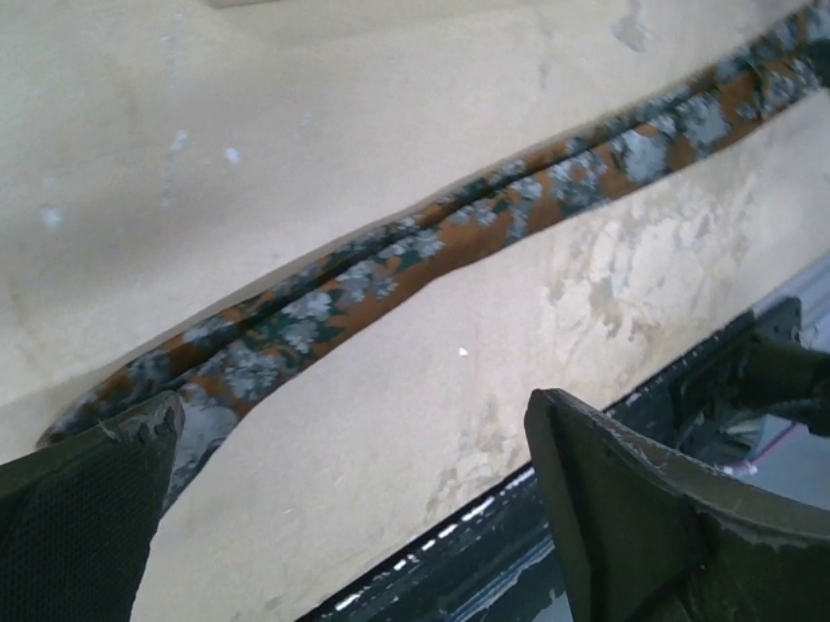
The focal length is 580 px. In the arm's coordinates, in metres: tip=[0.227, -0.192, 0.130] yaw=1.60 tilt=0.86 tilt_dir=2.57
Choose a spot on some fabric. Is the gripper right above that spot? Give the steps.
Fabric: at (226, 363)
Where the gripper would land: (227, 329)
Error right in the image ≈ -0.005 m
Error up in the image ≈ -0.011 m
Image right, in the arm's axes = (cos(yaw), sin(yaw)) = (cos(1.60), sin(1.60)) = (-0.029, 1.000)
Image up, in the arm's axes = (-sin(yaw), cos(yaw)) = (-1.000, -0.029)
Move = error right × image right + error up × image up = -0.005 × (-0.029, 1.000) + (-0.011) × (-1.000, -0.029) = (0.011, -0.005) m
New position = tip + move = (0.227, -0.192) + (0.011, -0.005) = (0.238, -0.197) m
Distance to move = √(0.011² + (-0.005)²) = 0.012 m
Lined up (within 0.02 m)? 0.012 < 0.02, so yes
